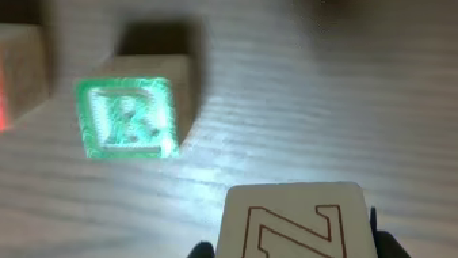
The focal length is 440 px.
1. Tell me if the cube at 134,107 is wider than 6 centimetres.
nope
